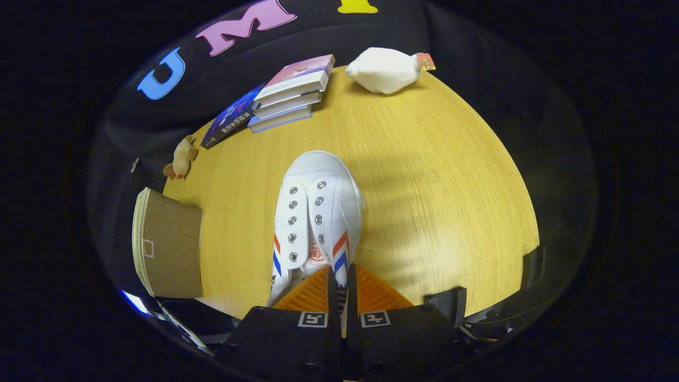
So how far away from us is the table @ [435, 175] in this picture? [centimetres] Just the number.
23.0
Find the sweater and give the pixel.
can't see any sweater
